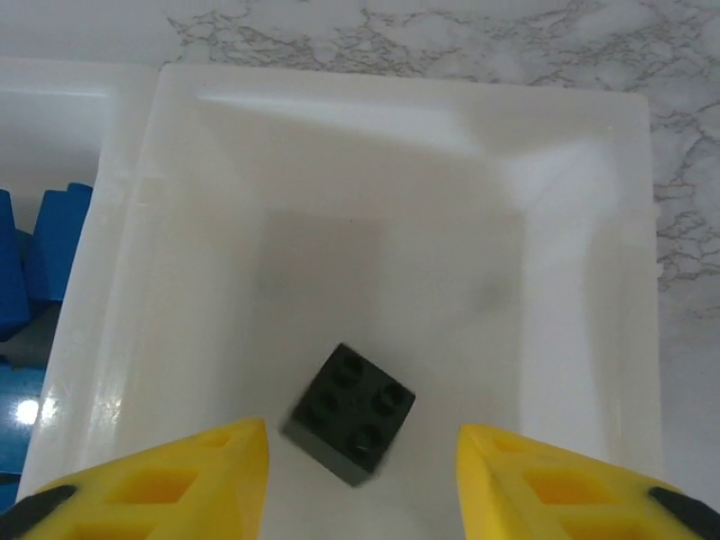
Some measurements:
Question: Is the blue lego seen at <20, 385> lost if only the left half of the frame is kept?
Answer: no

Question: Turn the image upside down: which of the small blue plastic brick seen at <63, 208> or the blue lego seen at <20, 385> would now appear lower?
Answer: the small blue plastic brick

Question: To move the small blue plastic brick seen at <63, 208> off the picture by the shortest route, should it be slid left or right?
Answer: left

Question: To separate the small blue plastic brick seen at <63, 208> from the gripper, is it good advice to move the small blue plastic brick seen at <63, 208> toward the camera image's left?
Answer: yes

